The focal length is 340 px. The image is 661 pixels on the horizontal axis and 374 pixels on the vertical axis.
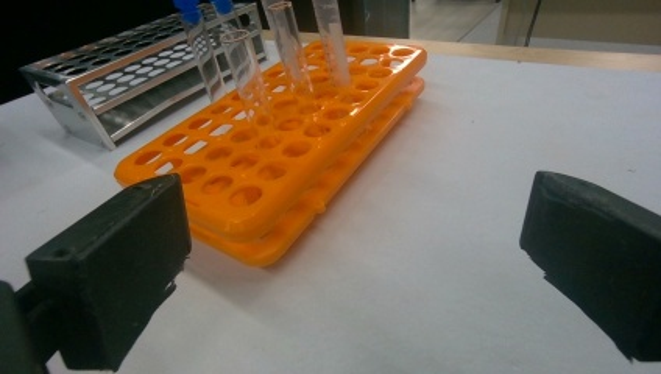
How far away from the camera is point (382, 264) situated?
0.628ft

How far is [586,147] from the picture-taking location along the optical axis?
242 mm

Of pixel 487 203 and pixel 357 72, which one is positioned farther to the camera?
pixel 357 72

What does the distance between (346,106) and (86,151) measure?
0.919ft

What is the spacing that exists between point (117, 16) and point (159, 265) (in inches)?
34.75

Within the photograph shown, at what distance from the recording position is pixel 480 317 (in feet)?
0.524

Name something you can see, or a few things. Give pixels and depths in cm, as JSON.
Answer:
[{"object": "orange rack", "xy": [272, 147], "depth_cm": 22.0}]

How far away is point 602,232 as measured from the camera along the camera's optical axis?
0.063 metres

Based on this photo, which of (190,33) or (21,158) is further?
(21,158)

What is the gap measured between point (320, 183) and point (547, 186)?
14.7 cm

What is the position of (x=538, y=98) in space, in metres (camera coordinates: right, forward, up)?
(0.187, 0.302, 0.079)

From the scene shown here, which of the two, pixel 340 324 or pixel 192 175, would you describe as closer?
pixel 340 324

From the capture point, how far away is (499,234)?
0.638 ft

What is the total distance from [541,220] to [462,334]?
0.331 feet

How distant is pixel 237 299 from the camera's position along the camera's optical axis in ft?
0.610

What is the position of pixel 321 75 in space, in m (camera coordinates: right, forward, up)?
(-0.007, 0.286, 0.094)

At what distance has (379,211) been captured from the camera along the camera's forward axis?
0.224 metres

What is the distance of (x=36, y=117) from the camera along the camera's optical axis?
0.425 meters
